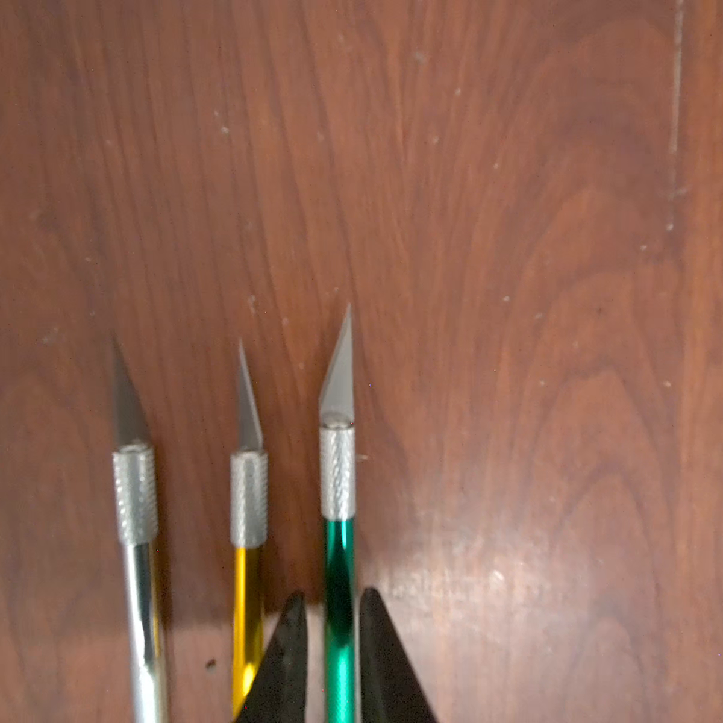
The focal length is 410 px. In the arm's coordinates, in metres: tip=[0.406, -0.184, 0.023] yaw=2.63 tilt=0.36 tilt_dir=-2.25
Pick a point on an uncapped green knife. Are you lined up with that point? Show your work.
Uncapped green knife: pixel (338, 549)
Spot straight below the gripper: (335, 593)
Gap right in the picture ≈ 0.001 m
Gap up in the picture ≈ 0.011 m
Picture right, in the arm's axes = (cos(yaw), sin(yaw)) = (cos(2.63), sin(2.63)) = (-0.872, 0.490)
Picture up, in the arm's axes = (-sin(yaw), cos(yaw)) = (-0.490, -0.872)
Move = gap right × picture right + gap up × picture up = 0.001 × (-0.872, 0.490) + 0.011 × (-0.490, -0.872) = (-0.006, -0.009) m
Target = tip + move = (0.406, -0.184) + (-0.006, -0.009) = (0.400, -0.193) m
Distance to move = √((-0.006)² + (-0.009)²) = 0.011 m
Lined up (within 0.02 m)? 0.011 < 0.02, so yes
